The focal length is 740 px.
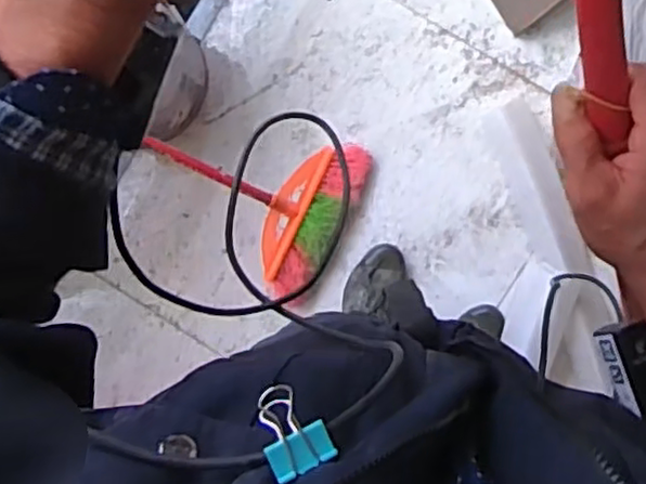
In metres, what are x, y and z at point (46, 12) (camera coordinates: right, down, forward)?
(-0.112, -0.093, 0.309)

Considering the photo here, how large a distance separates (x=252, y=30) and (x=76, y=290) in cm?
62.0

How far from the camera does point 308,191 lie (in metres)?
1.350

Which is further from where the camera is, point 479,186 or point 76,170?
point 479,186

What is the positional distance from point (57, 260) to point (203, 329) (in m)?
1.121

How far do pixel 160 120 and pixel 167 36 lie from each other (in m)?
1.022

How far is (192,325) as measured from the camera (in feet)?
4.782

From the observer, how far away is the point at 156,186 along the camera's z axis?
1464mm

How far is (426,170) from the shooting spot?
55.23 inches

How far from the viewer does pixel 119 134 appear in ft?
1.197

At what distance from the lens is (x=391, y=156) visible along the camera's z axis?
140.5cm

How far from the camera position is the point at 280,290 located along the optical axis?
137.0 centimetres

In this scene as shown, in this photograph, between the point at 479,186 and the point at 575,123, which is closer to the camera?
the point at 575,123

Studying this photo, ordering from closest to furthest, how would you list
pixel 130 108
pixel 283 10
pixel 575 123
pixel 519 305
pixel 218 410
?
pixel 218 410 → pixel 130 108 → pixel 575 123 → pixel 519 305 → pixel 283 10

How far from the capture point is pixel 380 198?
1.414 metres

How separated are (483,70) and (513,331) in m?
0.488

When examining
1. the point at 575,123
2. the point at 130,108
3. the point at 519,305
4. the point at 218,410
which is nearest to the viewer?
the point at 218,410

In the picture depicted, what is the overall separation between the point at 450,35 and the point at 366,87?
0.184 metres

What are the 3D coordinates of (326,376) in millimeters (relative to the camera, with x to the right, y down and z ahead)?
(2, 65, 356)

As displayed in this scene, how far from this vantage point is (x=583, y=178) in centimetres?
41.0

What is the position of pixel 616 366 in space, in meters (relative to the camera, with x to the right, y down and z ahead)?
(0.189, 0.080, 0.464)

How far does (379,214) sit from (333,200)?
10.6 cm

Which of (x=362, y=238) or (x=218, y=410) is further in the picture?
(x=362, y=238)
